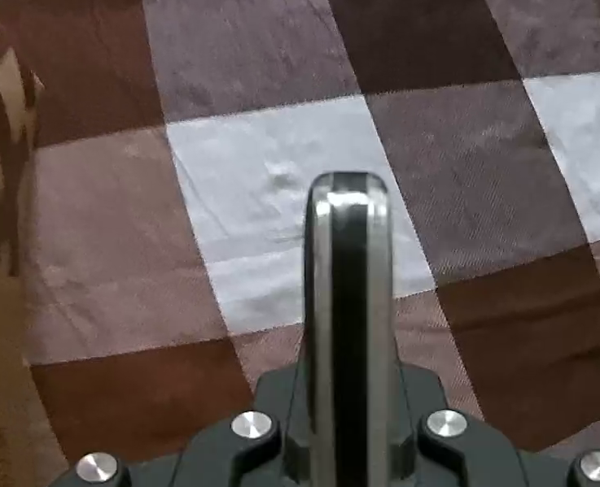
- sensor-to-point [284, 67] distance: 10.4 inches
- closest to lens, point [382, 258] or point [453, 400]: point [382, 258]
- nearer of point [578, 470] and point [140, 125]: point [578, 470]
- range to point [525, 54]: 11.3 inches
